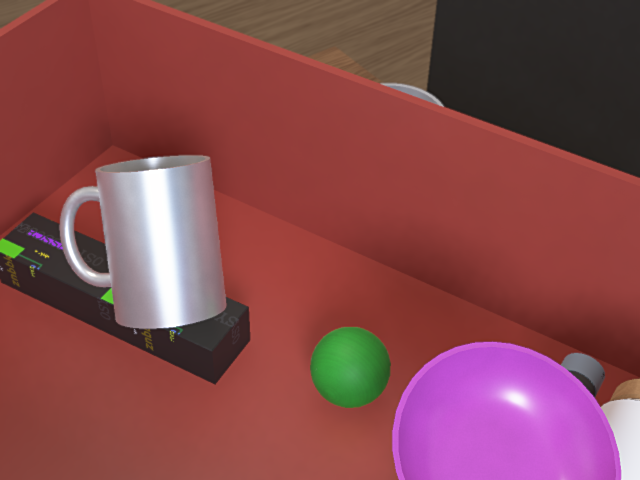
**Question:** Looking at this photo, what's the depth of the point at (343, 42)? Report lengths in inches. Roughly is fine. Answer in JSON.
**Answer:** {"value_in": 97}

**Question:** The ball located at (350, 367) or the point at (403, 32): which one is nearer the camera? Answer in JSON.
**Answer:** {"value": "ball located at (350, 367)"}

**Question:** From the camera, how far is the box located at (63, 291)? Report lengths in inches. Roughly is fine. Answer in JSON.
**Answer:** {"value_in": 29}

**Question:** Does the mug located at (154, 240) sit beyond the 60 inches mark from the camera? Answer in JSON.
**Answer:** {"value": false}

